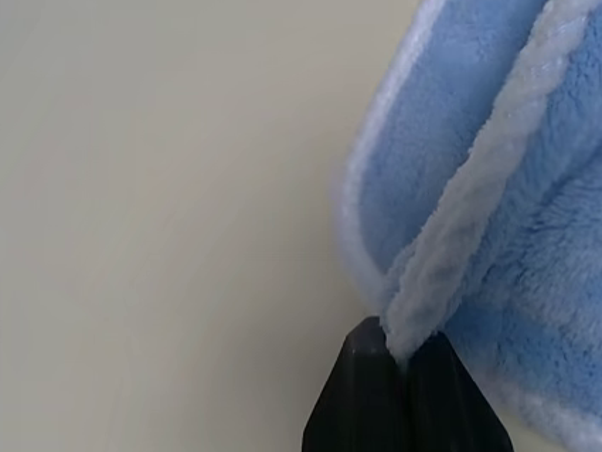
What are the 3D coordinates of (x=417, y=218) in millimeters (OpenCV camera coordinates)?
(31, -2, 148)

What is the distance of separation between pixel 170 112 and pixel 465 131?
0.336 feet

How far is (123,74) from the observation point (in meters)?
0.21

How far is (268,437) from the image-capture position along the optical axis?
0.533 feet

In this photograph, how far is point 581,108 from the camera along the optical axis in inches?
4.44

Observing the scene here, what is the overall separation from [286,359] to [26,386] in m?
0.11

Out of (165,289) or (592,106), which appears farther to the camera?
(165,289)

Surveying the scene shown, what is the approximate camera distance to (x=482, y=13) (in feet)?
0.49

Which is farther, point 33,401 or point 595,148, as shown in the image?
point 33,401

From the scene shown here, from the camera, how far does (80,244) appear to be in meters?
0.20

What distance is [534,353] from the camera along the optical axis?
112mm

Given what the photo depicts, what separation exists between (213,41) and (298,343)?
106 millimetres

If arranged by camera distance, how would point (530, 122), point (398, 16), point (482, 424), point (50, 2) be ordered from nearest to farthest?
point (482, 424) → point (530, 122) → point (398, 16) → point (50, 2)

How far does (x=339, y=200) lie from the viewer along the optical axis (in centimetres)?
16.5

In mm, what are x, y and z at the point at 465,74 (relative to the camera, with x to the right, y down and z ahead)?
(44, -40, 149)

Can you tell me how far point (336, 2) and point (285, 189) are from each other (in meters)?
0.06

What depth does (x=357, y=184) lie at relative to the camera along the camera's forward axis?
16.1 centimetres

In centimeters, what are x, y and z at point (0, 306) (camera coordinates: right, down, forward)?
(-11.4, 3.1, 21.6)

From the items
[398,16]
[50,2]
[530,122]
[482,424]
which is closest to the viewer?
[482,424]

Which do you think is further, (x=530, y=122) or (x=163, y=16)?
(x=163, y=16)

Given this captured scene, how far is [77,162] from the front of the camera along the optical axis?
0.21m

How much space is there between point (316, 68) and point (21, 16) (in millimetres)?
137
